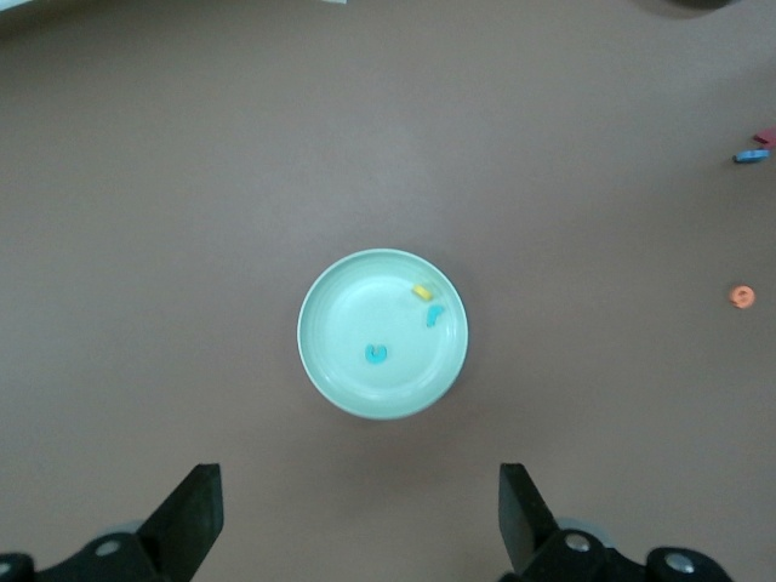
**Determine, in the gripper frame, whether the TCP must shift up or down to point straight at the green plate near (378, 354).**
down

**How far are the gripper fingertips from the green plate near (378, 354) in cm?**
40.1cm

